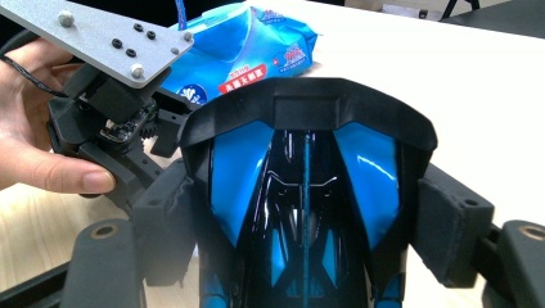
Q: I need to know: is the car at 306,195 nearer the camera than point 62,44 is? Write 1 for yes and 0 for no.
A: 1
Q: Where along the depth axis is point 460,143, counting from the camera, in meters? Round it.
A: 0.23m
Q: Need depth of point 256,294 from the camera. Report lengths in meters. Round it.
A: 0.08m
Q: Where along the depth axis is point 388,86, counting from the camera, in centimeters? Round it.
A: 30cm
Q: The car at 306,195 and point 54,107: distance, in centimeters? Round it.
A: 16cm
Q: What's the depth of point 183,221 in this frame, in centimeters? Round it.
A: 7cm
